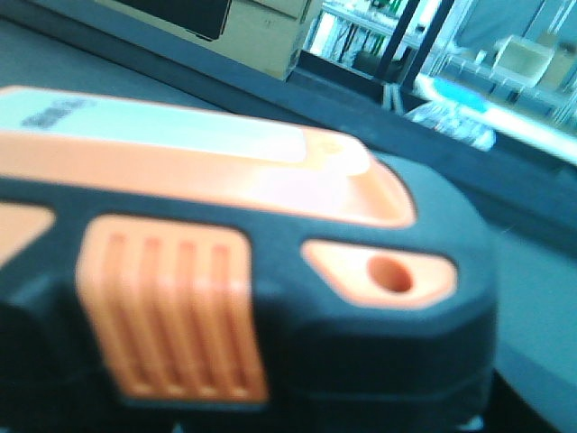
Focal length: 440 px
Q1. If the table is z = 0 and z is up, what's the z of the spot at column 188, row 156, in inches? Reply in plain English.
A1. It's 8.8 in up.

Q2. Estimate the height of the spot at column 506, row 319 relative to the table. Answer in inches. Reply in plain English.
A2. Its height is 0.0 in.

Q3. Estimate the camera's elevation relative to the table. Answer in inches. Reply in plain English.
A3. The camera is at 10.1 in.

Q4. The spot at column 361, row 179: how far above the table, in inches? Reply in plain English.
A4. Its height is 9.0 in.

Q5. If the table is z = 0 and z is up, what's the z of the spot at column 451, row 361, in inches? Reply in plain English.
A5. Its height is 8.7 in.

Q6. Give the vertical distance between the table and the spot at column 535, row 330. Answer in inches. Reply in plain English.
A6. It's 0.0 in up.

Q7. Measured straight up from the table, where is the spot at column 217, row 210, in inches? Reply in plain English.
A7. It's 8.8 in up.

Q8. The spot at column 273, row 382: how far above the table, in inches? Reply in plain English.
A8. Its height is 8.2 in.

